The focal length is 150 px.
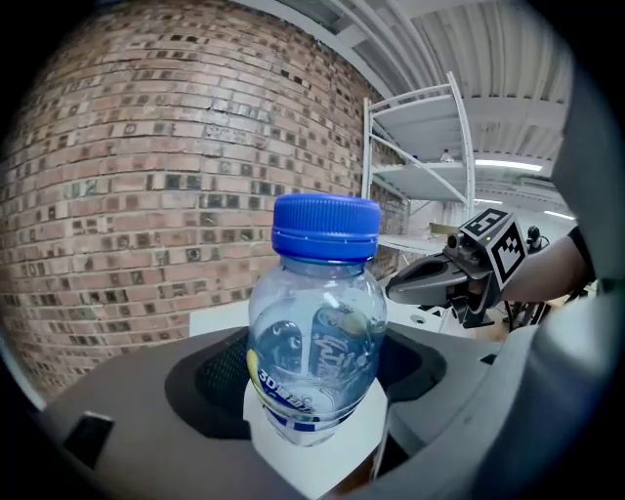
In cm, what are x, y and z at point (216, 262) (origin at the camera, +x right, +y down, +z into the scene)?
(-35.4, 5.1, 48.5)

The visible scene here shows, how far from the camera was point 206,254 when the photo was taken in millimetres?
460

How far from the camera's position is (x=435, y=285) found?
0.145 meters

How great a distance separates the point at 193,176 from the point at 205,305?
46.9cm

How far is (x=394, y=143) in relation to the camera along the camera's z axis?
1041mm

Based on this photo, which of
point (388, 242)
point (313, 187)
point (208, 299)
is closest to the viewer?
point (208, 299)

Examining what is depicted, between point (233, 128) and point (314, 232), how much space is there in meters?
0.633

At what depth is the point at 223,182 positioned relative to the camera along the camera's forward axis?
44.8 cm

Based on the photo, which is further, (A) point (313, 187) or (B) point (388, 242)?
(B) point (388, 242)

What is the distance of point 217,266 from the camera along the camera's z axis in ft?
1.607

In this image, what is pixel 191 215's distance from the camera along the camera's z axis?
1.336 feet

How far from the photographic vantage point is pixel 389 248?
138.8 centimetres

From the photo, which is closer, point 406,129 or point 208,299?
point 208,299

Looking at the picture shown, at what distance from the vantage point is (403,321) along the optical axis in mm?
485

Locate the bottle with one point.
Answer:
(317,342)

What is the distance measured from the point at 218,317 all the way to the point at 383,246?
1.314m

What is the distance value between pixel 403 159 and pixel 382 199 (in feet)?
2.260

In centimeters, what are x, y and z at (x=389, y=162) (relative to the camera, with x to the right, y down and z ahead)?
(68.1, -77.0, 113.3)
